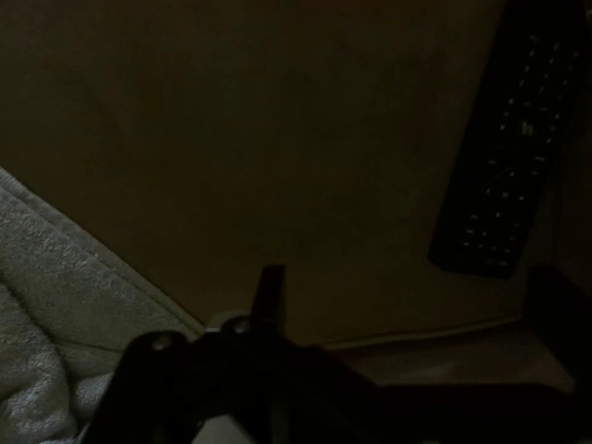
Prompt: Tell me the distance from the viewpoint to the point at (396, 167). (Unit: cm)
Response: Around 26.2 centimeters

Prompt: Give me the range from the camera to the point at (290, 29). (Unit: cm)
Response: Around 22.7 centimeters

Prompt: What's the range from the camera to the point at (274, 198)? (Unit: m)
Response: Around 0.266 meters

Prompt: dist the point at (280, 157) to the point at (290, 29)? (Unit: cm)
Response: Around 6.6 centimeters

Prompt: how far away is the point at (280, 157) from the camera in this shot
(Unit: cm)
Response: Around 25.5 centimeters

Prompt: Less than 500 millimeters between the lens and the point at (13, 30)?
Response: Yes

